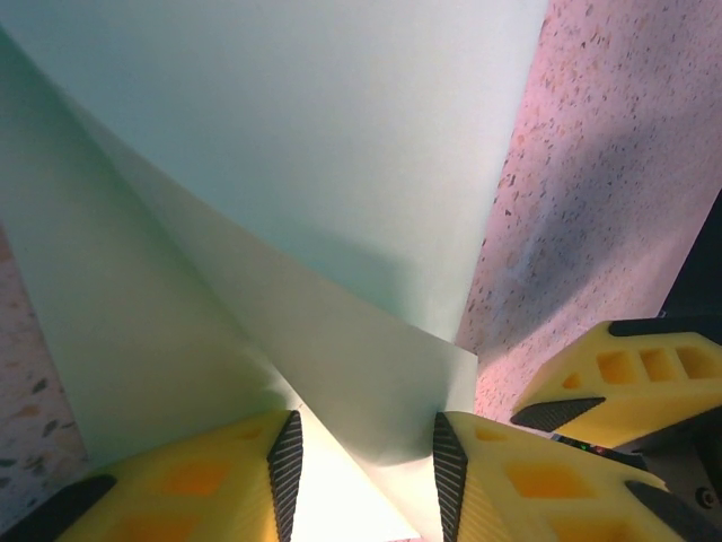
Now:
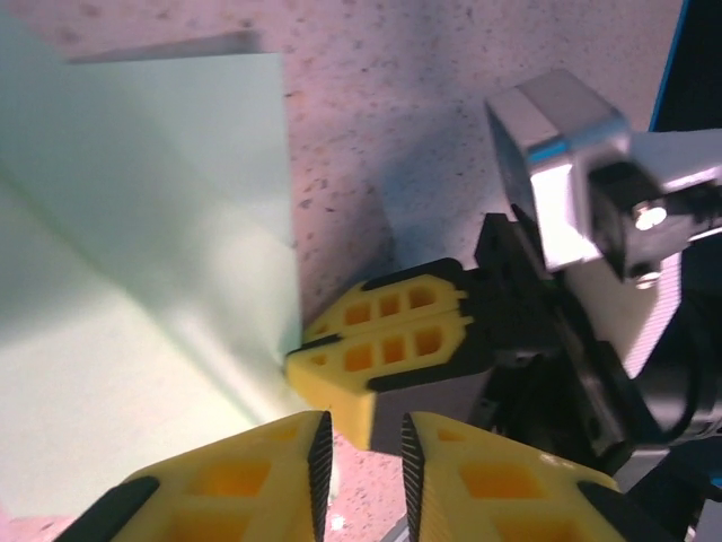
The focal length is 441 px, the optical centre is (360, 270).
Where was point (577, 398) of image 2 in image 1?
moved
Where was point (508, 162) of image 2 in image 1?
moved
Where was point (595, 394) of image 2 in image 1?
moved
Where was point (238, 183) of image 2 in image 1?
[446, 170]
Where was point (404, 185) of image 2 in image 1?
[568, 191]
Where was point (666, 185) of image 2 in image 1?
out of view
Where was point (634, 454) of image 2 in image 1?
moved
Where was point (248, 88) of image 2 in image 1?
[488, 46]
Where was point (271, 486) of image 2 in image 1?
on the gripper
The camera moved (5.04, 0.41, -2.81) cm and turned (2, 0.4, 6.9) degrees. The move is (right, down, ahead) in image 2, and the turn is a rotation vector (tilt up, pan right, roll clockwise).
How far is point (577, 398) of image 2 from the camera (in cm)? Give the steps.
In image 1: it moved, so can't triangulate
Depth: about 12.9 cm
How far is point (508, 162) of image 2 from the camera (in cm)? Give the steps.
In image 1: it moved, so can't triangulate
Depth: about 11.9 cm
